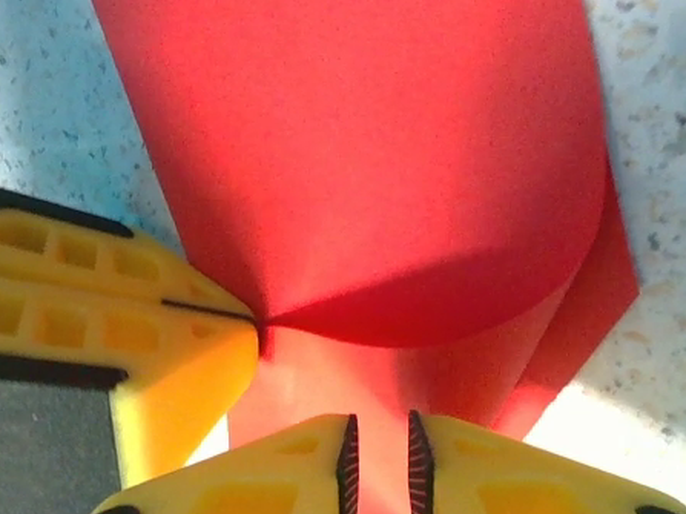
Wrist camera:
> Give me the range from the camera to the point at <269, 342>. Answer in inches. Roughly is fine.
5
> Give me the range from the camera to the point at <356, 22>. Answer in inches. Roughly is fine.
4
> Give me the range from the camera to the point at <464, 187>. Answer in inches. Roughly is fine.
4
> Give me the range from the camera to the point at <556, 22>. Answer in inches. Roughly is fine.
3
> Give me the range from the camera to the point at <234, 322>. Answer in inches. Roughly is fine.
5
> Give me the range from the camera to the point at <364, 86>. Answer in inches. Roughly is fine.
4
